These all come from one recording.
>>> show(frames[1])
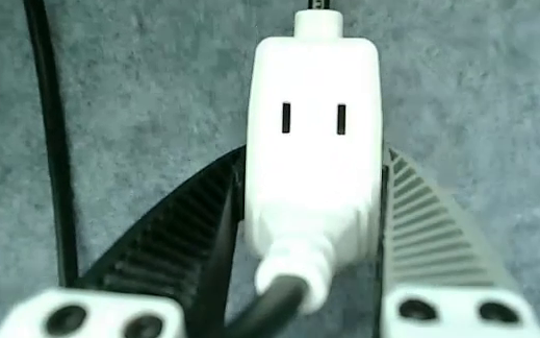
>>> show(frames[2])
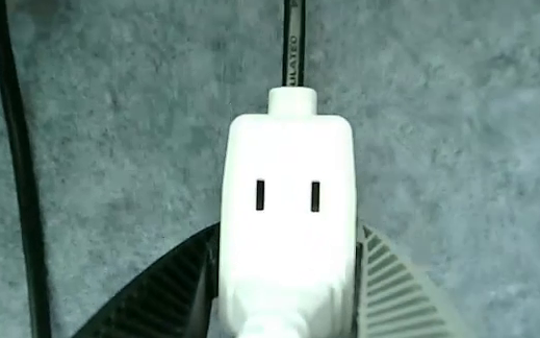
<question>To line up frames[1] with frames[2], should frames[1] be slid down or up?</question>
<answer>Down.</answer>
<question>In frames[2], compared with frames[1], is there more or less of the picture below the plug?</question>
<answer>Less.</answer>
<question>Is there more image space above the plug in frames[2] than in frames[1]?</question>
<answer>Yes.</answer>
